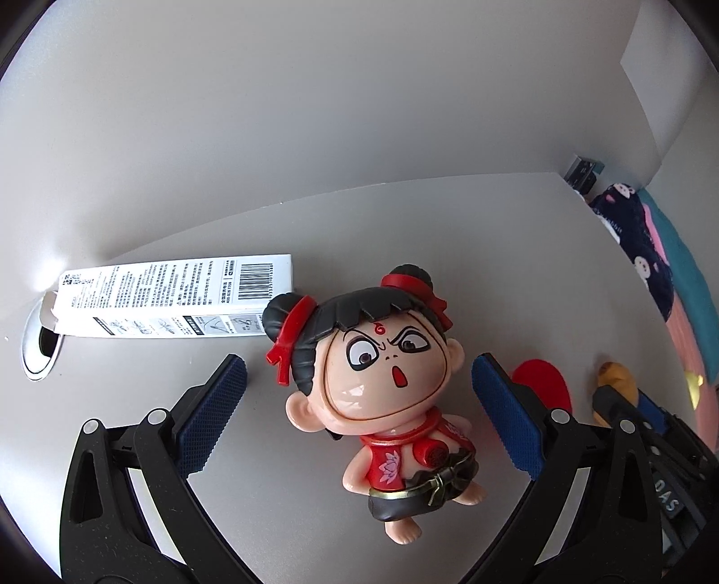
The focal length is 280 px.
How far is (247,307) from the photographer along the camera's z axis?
0.339 feet

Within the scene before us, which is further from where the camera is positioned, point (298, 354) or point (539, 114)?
point (539, 114)

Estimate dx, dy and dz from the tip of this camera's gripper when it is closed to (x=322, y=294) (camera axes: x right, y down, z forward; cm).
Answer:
(-2.0, -3.1, 1.1)

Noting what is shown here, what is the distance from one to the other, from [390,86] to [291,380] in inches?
6.69

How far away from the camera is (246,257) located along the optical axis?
0.115m

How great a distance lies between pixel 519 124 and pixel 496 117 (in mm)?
41

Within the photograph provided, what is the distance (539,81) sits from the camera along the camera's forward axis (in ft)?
0.520

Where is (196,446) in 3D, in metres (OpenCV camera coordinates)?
(-0.049, 0.048, 0.062)

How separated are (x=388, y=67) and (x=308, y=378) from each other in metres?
0.163

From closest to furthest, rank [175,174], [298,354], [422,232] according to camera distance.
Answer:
[298,354] < [175,174] < [422,232]

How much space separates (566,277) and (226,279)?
244 mm

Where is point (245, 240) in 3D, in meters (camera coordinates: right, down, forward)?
(-0.068, -0.028, 0.152)

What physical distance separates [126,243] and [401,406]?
0.182 metres

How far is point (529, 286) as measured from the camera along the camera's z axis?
0.173 metres

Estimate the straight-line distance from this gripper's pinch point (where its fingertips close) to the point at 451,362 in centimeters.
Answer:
5.1

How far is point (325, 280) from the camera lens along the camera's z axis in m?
0.147

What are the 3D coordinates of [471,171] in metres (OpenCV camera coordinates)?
(0.104, -0.110, 0.234)

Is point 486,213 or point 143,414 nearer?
point 143,414

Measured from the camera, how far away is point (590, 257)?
0.214 meters

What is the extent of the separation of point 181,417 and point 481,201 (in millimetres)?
245

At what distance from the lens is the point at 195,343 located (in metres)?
0.115

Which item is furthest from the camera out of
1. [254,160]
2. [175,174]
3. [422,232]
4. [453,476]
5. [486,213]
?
[486,213]

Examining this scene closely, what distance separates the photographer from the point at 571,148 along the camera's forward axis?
0.897 feet

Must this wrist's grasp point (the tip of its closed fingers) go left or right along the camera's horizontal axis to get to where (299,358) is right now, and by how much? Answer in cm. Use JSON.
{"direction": "left", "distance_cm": 1.9}

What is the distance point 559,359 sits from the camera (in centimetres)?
14.5

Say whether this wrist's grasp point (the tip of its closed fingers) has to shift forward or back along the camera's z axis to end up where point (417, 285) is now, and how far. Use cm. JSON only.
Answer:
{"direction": "back", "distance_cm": 2.6}

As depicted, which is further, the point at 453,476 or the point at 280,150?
the point at 280,150
